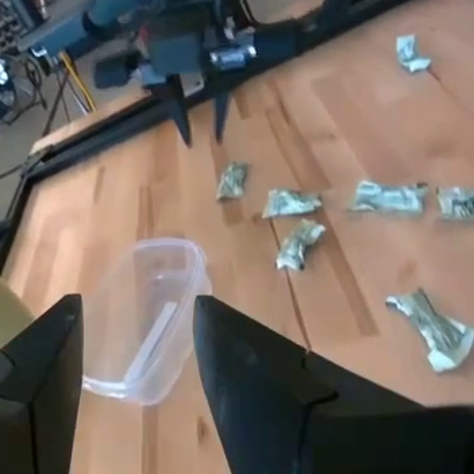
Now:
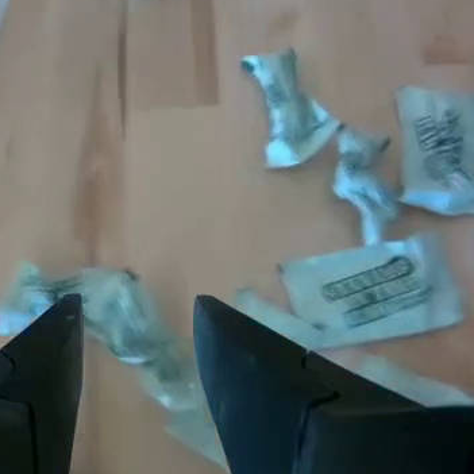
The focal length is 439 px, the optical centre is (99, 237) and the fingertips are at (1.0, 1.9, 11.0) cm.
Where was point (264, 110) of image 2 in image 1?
[415, 331]
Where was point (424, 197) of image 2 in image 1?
out of view
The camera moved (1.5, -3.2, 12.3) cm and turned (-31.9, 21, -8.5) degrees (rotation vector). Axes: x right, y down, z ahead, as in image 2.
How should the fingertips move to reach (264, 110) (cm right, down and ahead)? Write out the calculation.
Match in image 1: (415, 331)
Lens distortion: too large to triangulate
Depth ≈ 19.5 cm
Right of the camera = (x − centre x) × depth ÷ focal length = (264 − 99) × 19.5 ÷ 439 = 7.3 cm
Down from the camera = (y − centre y) × depth ÷ focal length = (110 − 237) × 19.5 ÷ 439 = -5.6 cm
Offset = (right, down, depth) − fingertips = (7.3, -5.6, 19.5) − (1.0, 1.9, 11.0) = (6.3, -7.5, 8.5) cm
Would the fingertips close on that exact spot? no
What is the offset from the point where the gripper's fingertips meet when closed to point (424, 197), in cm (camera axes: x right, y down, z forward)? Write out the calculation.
Match in image 1: out of view, so can't triangulate
Depth ≈ 16.6 cm
Right of the camera ≈ 12.5 cm
Down from the camera ≈ -1.5 cm
Offset = (right, down, depth) − fingertips = (12.5, -1.5, 16.6) − (1.0, 1.9, 11.0) = (11.5, -3.4, 5.6) cm
Would the fingertips close on that exact spot? no
